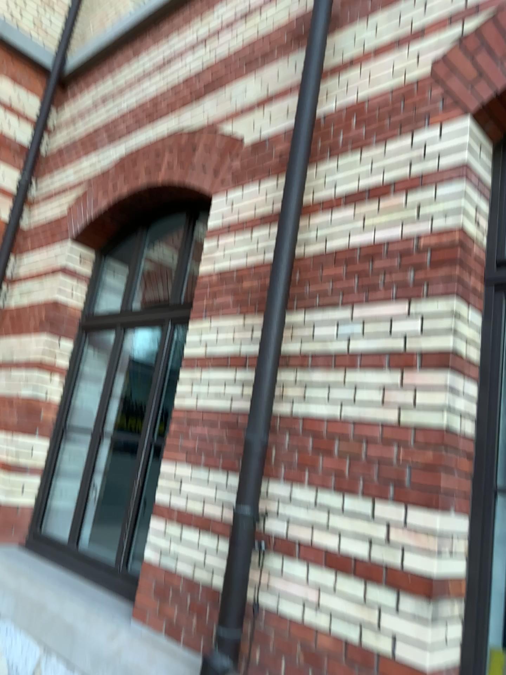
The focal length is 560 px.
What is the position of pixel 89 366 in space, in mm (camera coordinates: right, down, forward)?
(-1353, 301, 4645)

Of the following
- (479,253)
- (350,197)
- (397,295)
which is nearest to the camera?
(479,253)

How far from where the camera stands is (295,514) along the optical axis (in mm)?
2295

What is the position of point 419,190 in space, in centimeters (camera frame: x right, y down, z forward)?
(71, -60, 238)

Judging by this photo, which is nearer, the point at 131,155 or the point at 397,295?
the point at 397,295

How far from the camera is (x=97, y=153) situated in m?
4.98

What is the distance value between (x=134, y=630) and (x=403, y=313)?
2108mm

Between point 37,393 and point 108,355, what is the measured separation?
0.67 meters

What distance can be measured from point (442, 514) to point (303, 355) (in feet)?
2.94

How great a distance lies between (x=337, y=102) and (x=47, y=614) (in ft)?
10.6

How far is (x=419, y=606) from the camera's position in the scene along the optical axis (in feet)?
6.12

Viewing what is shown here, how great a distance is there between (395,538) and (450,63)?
2.00 meters

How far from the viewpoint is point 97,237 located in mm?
4523

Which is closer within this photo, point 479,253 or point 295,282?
point 479,253

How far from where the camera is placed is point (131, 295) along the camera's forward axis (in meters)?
4.30

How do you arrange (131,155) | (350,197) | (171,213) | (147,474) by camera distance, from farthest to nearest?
(131,155) → (171,213) → (147,474) → (350,197)

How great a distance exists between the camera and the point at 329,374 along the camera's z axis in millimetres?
2406

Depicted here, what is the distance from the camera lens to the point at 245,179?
3.26m

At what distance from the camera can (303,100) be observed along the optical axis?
290 centimetres

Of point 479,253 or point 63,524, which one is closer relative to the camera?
point 479,253

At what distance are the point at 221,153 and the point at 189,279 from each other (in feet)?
2.79

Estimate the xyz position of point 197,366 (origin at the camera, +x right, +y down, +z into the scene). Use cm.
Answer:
(-30, 20, 303)

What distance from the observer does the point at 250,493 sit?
231 cm
